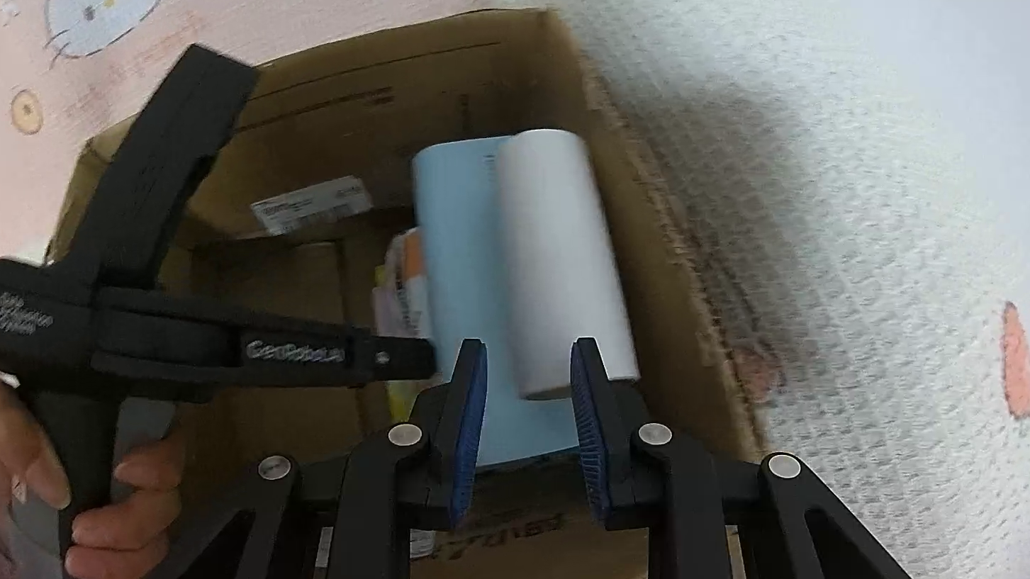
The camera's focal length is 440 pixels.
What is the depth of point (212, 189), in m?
0.23
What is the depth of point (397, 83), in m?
0.22
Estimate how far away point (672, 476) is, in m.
0.07
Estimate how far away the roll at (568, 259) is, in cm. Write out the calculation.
Physical size ≈ 4.0 cm
Opposite edges: (507, 271), (612, 251)
Size in pixels = √((612 − 507)² + (271 − 251)²) = 107 px
Depth = focal length × physical size / size in pixels = 440 × 4.0 / 107 = 16.4 cm
